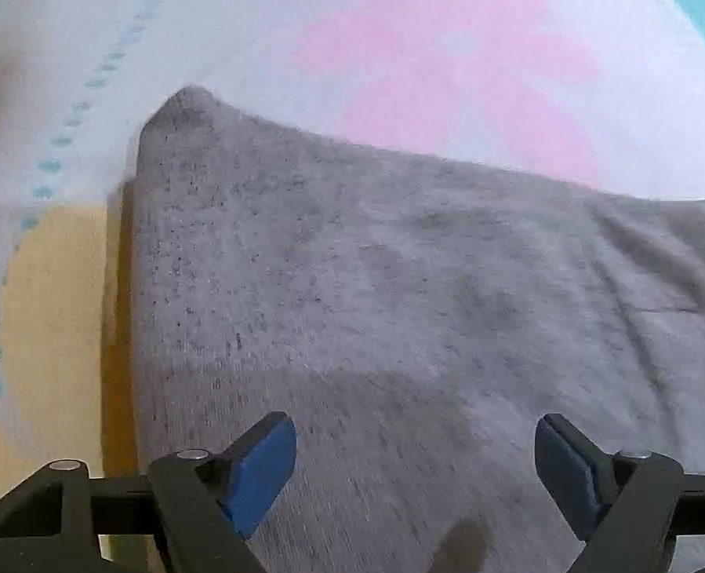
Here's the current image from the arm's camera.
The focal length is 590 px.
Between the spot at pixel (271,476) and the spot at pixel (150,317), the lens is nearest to the spot at pixel (271,476).
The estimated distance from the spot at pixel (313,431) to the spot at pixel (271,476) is 2 in.
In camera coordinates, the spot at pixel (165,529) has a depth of 3 in.
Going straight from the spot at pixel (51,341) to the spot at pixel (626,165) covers 12 in.
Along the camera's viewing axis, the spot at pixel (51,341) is 8 in out.
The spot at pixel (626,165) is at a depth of 12 in.
